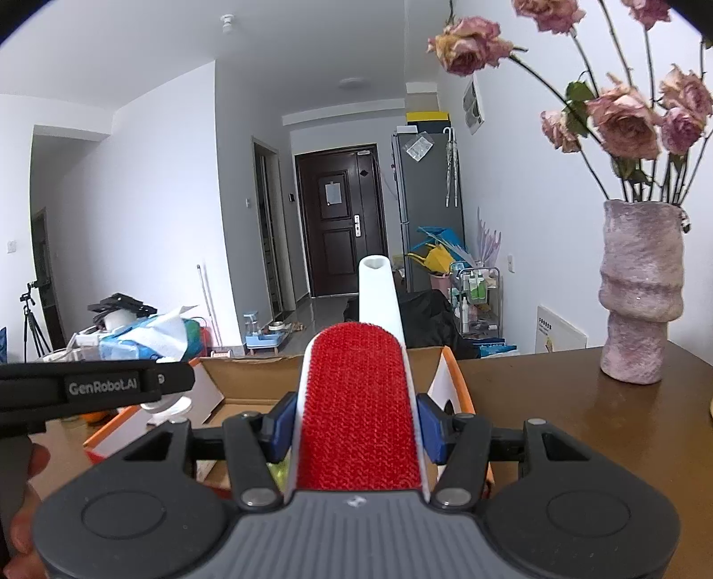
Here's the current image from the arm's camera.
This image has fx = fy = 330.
The distance from the camera to the red-faced white lint brush at pixel (x=356, y=414) is 0.4 ft.
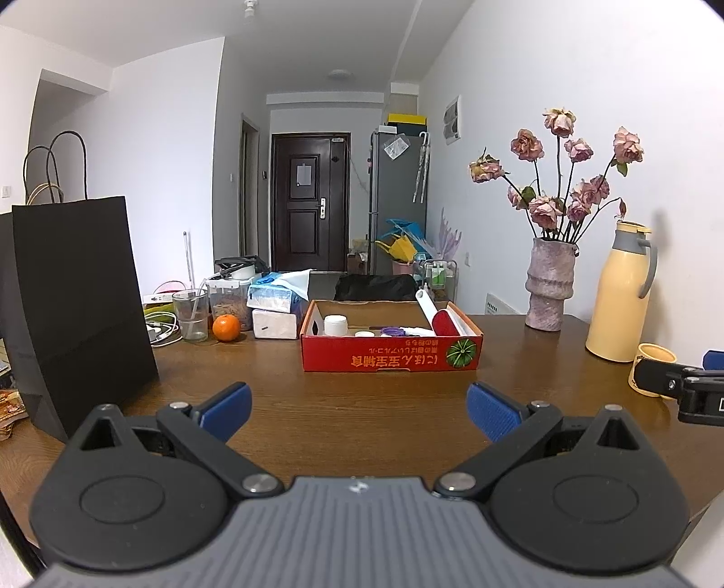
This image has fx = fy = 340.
The distance from the camera to the red cardboard box at pixel (x=389, y=355) is 1.9 ft.
